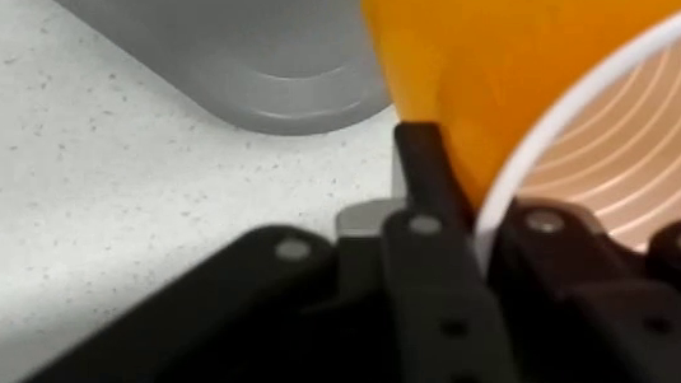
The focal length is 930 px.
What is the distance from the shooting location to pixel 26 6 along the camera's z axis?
35.3 centimetres

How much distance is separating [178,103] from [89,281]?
0.12 m

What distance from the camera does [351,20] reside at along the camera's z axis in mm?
384

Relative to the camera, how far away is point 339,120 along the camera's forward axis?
40.2 centimetres

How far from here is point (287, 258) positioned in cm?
11.9

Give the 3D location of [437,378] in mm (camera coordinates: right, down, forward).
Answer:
(9, 17, 92)

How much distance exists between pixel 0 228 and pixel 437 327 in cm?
36.9

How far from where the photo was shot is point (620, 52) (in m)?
0.12

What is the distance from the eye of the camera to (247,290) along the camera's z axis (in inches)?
4.39

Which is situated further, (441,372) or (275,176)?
(275,176)

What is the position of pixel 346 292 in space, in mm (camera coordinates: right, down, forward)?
(1, 13, 123)

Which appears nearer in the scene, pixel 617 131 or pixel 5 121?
pixel 617 131

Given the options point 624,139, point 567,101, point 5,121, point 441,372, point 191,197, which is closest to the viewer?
point 441,372

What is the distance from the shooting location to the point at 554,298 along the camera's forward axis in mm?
114

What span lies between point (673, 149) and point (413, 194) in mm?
98

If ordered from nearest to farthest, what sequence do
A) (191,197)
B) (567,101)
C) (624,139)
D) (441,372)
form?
(441,372), (567,101), (624,139), (191,197)

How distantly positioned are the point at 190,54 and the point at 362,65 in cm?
7.5

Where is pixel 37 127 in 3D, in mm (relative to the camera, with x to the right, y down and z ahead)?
(-131, -27, 393)

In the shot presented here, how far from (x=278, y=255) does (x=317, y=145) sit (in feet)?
1.03

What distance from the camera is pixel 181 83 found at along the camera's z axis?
370 mm

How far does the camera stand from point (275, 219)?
1.500 feet

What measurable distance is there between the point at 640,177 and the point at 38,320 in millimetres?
347
